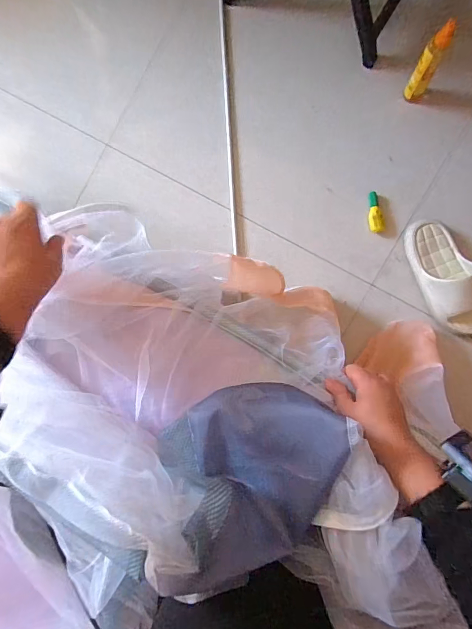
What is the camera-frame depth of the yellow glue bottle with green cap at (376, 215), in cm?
86.4
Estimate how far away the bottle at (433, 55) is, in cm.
76.0
